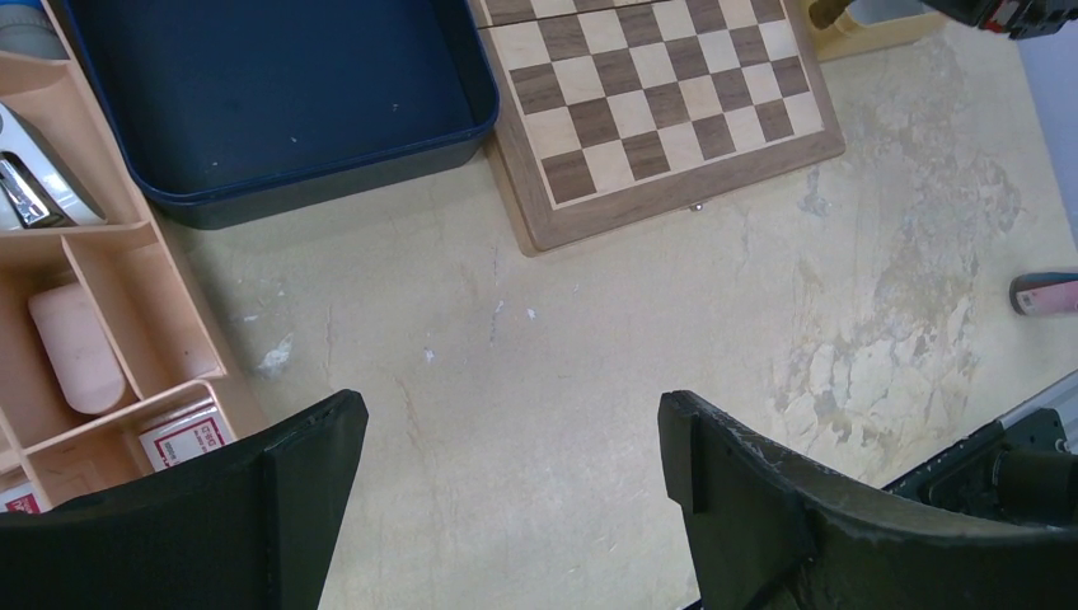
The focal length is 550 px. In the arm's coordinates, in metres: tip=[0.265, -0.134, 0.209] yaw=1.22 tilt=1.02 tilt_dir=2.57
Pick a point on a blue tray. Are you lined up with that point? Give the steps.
Blue tray: at (286, 104)
Going straight down, the gripper lands at: (420, 395)
Offset right in the image ≈ -0.086 m
Offset up in the image ≈ 0.167 m
Image right, in the arm's axes = (cos(yaw), sin(yaw)) = (cos(1.22), sin(1.22)) = (0.344, 0.939)
Image up, in the arm's axes = (-sin(yaw), cos(yaw)) = (-0.939, 0.344)
Move = offset right · image right + offset up · image up = -0.086 · (0.344, 0.939) + 0.167 · (-0.939, 0.344) = (-0.186, -0.023) m
Goal = tip + move = (0.265, -0.134) + (-0.186, -0.023) = (0.079, -0.157) m
Distance to move = √((-0.186)² + (-0.023)²) = 0.187 m
Lined up (within 0.02 m)? 0.187 ≥ 0.02, so no
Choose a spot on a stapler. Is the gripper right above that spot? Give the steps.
Stapler: at (42, 203)
Going straight down, the gripper lands at: (420, 395)
Offset right in the image ≈ -0.171 m
Offset up in the image ≈ 0.080 m
Image right, in the arm's axes = (cos(yaw), sin(yaw)) = (cos(1.22), sin(1.22)) = (0.344, 0.939)
Image up, in the arm's axes = (-sin(yaw), cos(yaw)) = (-0.939, 0.344)
Move = offset right · image right + offset up · image up = -0.171 · (0.344, 0.939) + 0.080 · (-0.939, 0.344) = (-0.134, -0.133) m
Goal = tip + move = (0.265, -0.134) + (-0.134, -0.133) = (0.131, -0.267) m
Distance to move = √((-0.134)² + (-0.133)²) = 0.189 m
Lined up (within 0.02 m)? 0.189 ≥ 0.02, so no
